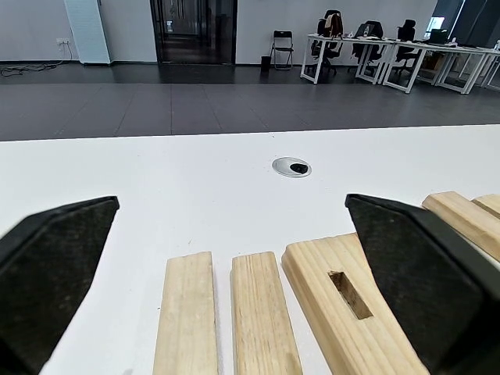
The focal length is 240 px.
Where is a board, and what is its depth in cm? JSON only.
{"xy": [186, 343], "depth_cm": 14.4}
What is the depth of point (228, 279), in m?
0.197
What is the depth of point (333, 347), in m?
0.146
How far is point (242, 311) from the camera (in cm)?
16.0
